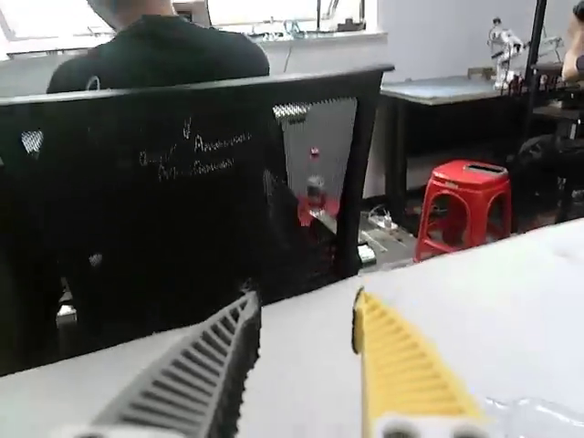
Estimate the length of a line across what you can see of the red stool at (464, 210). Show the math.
Real span ~ 34.7 cm
Opposite edges: (422, 210), (511, 210)
Span in the image = 511 - 422 = 89 px
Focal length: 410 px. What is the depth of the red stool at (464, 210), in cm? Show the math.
Distance = focal length * real span / span in the image = 410 * 34.7 / 89 = 159.9 cm
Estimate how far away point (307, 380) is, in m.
0.347
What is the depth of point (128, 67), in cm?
67.3
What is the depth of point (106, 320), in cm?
61.2
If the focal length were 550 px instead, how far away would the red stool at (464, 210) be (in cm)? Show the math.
Distance = focal length * real span / span in the image = 550 * 34.7 / 89 = 214.4 cm
